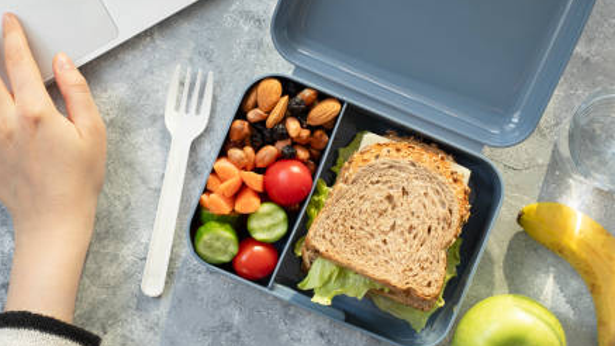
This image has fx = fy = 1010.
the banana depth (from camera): 750 millimeters
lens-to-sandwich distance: 723 millimeters
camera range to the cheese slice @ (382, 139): 730 millimeters
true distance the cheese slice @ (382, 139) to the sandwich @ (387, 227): 63 millimeters
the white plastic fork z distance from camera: 760 millimeters
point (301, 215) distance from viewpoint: 717 millimeters
